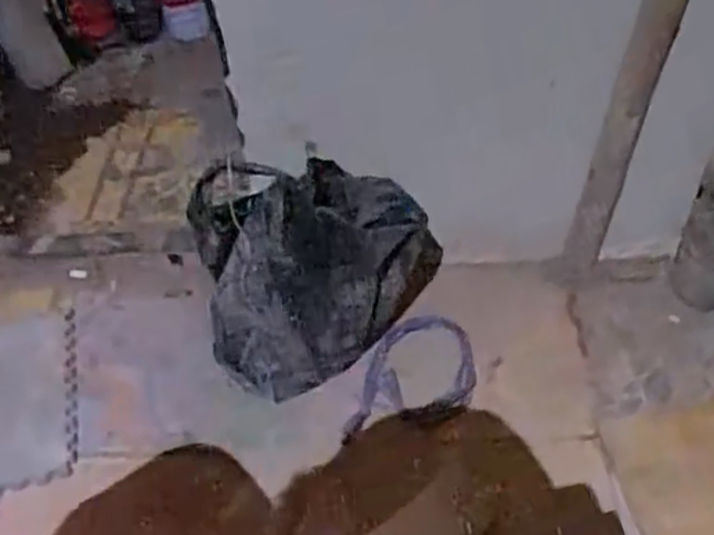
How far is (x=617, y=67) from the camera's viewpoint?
1002 mm

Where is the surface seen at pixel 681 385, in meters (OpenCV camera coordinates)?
(0.461, 0.167, 1.175)

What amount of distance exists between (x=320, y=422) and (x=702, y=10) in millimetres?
739

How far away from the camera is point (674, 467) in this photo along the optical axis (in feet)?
3.571

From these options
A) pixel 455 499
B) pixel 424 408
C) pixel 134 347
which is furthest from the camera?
pixel 134 347

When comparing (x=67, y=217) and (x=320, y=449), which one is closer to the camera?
(x=320, y=449)

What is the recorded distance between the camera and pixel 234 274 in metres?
1.136

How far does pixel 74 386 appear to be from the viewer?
126.8 cm

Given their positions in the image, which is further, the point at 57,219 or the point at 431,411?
the point at 57,219

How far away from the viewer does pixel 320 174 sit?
102.7 centimetres

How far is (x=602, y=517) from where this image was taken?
1.058 meters

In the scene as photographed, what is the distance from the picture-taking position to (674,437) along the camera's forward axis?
111.9 cm

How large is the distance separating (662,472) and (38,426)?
85.6cm

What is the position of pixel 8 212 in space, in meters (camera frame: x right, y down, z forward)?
(-0.593, -0.096, 1.493)

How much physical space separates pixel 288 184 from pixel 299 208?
0.042 metres

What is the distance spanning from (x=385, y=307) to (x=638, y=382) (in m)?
0.375

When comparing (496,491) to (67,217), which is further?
(67,217)

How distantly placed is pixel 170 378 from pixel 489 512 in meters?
0.491

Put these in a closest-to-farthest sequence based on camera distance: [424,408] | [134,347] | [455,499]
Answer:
[455,499]
[424,408]
[134,347]

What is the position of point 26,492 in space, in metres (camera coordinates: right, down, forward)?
(-0.424, 0.290, 1.140)

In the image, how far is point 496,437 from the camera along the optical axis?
1144 millimetres

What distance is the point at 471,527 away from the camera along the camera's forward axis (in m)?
1.039

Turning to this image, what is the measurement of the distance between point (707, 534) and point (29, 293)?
104.7 centimetres
